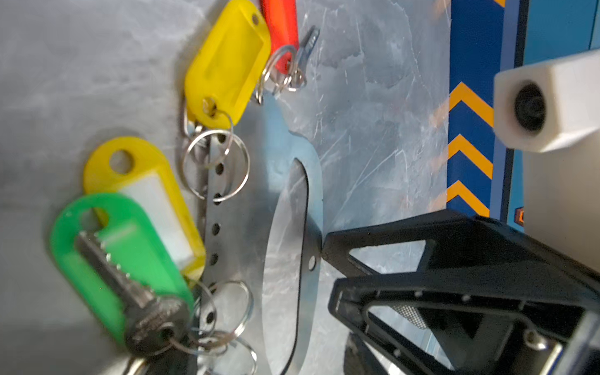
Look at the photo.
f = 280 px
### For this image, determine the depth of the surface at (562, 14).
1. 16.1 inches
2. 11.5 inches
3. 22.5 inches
1.

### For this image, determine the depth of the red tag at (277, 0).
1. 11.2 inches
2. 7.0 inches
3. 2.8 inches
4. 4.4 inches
4.

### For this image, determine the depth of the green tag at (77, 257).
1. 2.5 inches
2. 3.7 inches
1.

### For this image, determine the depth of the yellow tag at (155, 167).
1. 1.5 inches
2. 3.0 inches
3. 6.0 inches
2.

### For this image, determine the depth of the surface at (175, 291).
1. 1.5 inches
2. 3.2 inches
2.

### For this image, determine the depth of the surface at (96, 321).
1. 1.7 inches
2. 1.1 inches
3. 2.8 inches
3.

